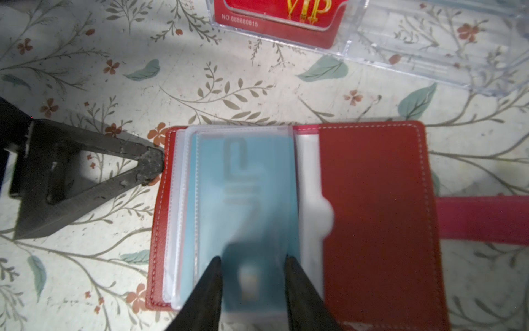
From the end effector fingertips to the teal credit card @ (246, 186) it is 0.039 metres.
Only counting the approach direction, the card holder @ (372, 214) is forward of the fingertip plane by 0.014 metres.
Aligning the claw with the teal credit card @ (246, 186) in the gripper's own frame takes 0.003 metres to the left and 0.033 metres up.
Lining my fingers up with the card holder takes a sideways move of 0.064 metres to the right.
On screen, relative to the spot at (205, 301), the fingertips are higher.
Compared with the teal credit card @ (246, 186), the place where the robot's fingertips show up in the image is lower.
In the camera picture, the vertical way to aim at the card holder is up.
